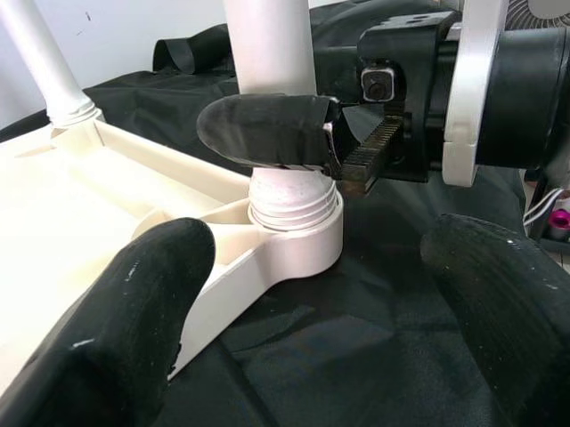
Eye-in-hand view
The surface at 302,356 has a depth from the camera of 6.5 inches.
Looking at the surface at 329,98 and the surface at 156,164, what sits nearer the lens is the surface at 329,98.
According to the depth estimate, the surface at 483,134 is 4.8 inches from the camera.
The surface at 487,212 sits 8.7 inches from the camera.
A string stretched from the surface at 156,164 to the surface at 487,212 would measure 10.0 inches.
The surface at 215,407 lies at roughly 6.0 inches from the camera.
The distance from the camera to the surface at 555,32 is 4.4 inches.
